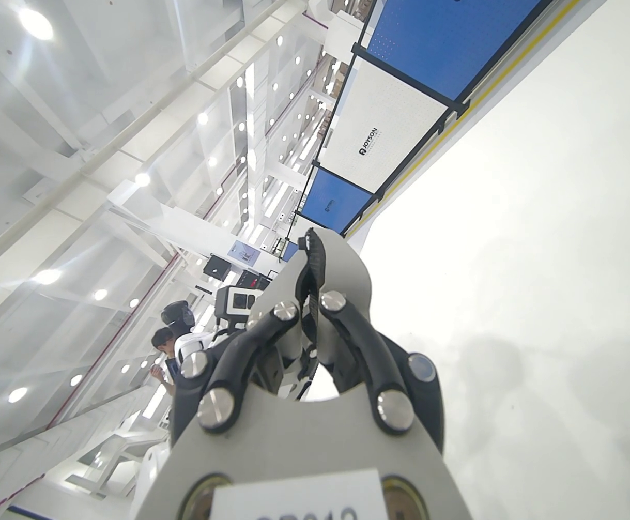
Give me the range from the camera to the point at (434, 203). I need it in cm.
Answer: 41.5
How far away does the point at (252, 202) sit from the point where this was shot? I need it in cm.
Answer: 796.0
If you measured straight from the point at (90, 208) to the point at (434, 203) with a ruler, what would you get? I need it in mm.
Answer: 6413
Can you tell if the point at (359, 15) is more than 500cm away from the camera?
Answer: Yes.
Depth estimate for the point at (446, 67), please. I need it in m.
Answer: 1.814
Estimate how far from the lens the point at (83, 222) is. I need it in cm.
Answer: 450.9
